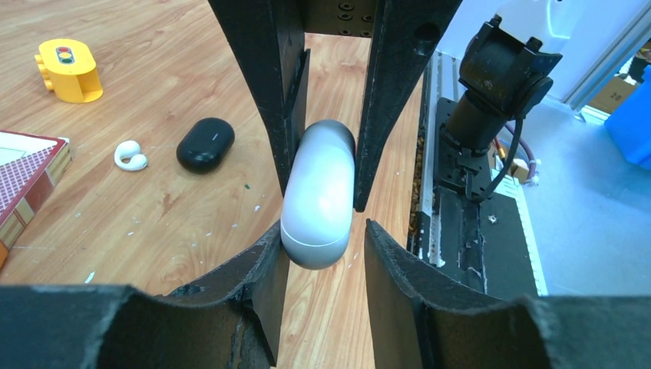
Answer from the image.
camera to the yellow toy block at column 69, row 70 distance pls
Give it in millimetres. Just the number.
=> 294
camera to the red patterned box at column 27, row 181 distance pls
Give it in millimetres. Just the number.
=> 224
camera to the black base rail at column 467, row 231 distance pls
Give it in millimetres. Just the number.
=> 334
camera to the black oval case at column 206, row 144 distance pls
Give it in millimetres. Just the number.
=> 289
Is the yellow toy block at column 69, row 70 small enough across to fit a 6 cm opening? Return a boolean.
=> true
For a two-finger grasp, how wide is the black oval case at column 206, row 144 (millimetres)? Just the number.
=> 39
